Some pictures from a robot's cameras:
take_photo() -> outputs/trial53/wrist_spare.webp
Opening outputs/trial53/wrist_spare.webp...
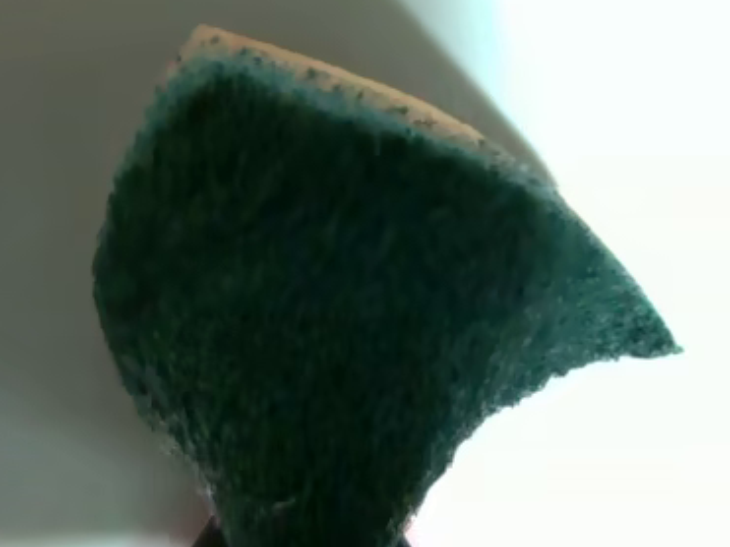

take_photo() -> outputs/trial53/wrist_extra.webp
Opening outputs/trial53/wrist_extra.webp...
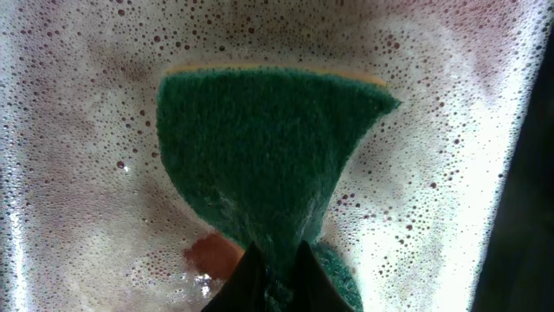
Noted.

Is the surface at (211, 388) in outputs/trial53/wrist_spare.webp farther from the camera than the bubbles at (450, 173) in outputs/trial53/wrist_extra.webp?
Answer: No.
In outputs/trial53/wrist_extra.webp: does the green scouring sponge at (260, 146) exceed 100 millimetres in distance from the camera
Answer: No.
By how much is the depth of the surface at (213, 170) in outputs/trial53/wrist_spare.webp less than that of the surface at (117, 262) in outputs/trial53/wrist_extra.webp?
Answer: 28 millimetres.
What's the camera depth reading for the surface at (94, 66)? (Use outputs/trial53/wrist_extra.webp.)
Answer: 85 millimetres.
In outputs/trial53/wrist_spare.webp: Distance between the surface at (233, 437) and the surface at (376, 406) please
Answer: 16 millimetres.
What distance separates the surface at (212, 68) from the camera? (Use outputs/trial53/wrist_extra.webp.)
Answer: 83 millimetres.
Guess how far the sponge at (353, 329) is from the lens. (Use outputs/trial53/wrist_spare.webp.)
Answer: 71 millimetres.
